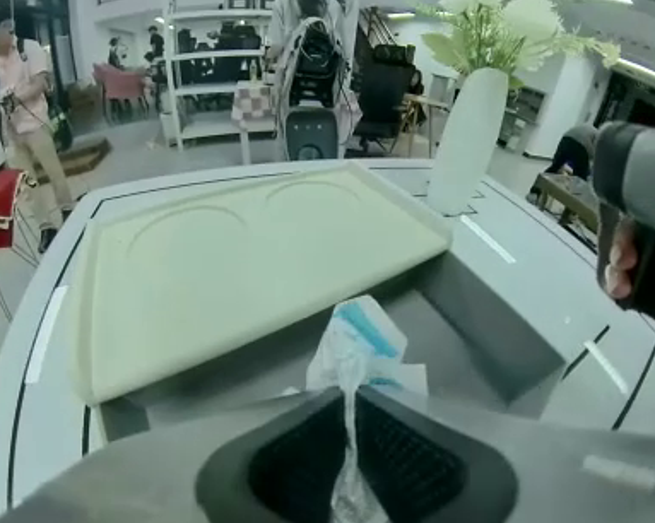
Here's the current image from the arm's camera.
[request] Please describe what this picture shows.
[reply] A gripper is positioned over a white table bearing a grey recessed container with a pale lid-like panel and a white vase of greenery, in a room with shelves, chairs and people in the background.
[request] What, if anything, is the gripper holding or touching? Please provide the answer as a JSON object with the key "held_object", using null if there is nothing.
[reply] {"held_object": "crinkled translucent plastic item with white and blue markings"}
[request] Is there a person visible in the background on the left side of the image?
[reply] Yes, a person is standing on the left side.
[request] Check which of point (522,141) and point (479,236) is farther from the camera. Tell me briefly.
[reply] Of the two, point (522,141) and point (479,236), the farther is point (522,141).
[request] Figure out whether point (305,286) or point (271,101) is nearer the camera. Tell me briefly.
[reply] Point (271,101) and point (305,286) differ in depth, and the closer of them is point (305,286).
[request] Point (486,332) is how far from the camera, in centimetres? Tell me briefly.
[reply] The estimated depth of point (486,332) from the camera is 18.2 cm.
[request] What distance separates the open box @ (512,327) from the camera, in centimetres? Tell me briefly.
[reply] In this image, the depth of the open box @ (512,327) is roughly 16.0 cm.
